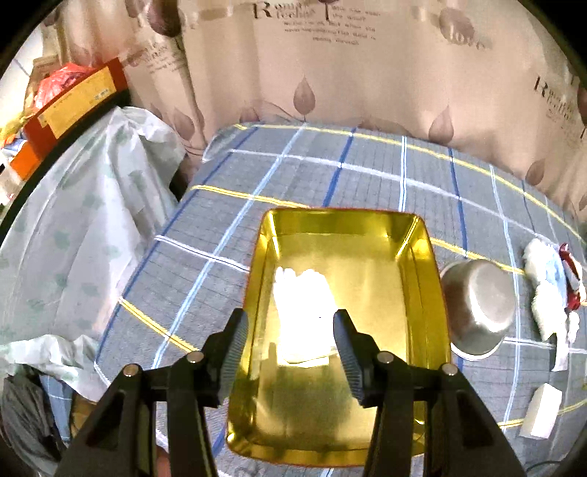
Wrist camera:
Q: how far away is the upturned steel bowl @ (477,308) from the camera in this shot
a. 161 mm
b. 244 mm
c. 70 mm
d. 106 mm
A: a
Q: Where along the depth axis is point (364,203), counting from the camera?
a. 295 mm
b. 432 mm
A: a
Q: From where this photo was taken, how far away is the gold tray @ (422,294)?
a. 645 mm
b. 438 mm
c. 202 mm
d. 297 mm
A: c
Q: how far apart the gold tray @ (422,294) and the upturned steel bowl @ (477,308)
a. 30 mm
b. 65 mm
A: b
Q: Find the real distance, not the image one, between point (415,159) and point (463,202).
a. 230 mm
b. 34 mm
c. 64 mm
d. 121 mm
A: d
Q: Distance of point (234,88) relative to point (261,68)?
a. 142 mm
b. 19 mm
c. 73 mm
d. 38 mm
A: c
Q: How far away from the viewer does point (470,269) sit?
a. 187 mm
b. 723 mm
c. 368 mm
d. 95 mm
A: a
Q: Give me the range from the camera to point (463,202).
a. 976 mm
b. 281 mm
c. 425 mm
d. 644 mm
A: b
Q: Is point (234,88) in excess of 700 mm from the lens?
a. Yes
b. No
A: b
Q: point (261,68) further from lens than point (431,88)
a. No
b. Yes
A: b
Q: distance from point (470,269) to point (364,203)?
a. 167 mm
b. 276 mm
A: a
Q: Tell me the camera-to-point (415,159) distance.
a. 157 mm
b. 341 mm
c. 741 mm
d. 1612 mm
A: b
